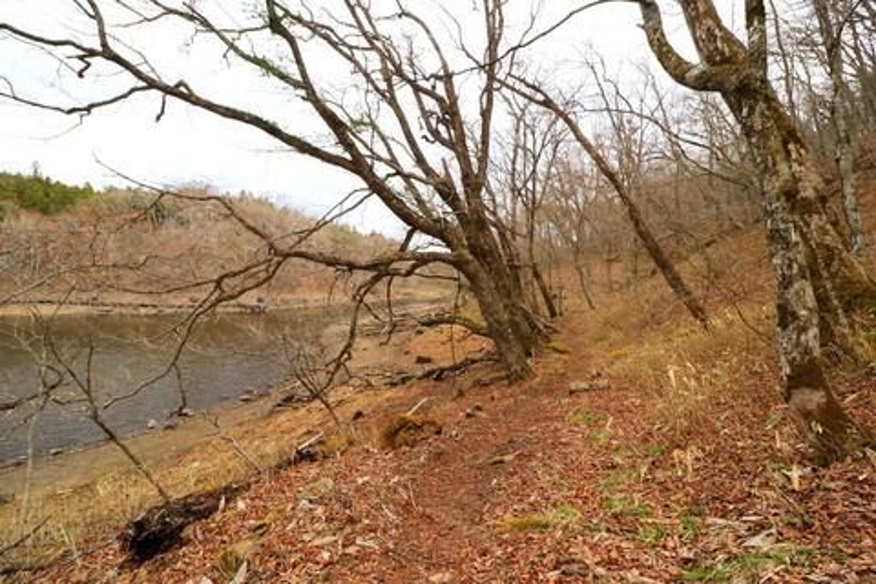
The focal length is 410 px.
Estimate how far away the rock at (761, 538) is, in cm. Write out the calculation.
Edge pixels: (742, 546), (776, 532)
True span ≈ 20.8 cm
Span in pixels = √((776 − 742)² + (546 − 532)²) = 37 px
Depth = focal length × true span / span in pixels = 410 × 20.8 / 37 = 230.5 cm
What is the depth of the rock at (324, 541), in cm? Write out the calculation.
Edge pixels: (312, 545), (339, 537)
True span ≈ 25.2 cm
Span in pixels = √((339 − 312)² + (545 − 537)²) = 28 px
Depth = focal length × true span / span in pixels = 410 × 25.2 / 28 = 369.0 cm
